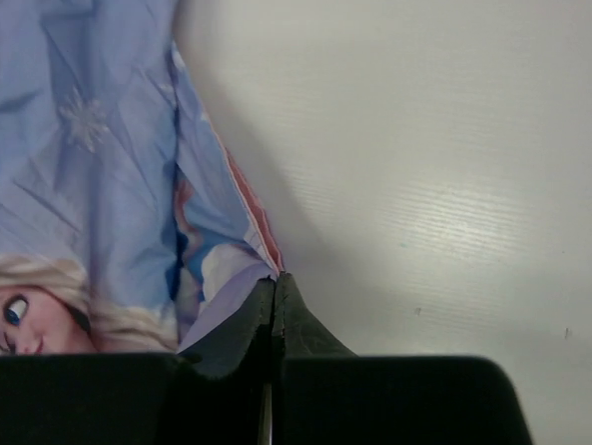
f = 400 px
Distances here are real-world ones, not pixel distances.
The Euclidean distance from point (339, 214) to point (160, 96) measures 14cm.
Point (409, 32) sits 26cm from the camera.
In this image, the depth of point (160, 96) is roughly 26cm.
The vector from point (479, 347) to point (458, 205) has a length of 9cm.
The camera sees point (458, 205) at a depth of 26cm.
distance from point (409, 32) to point (319, 308) is roughly 19cm
The photo places point (319, 308) at a depth of 27cm.
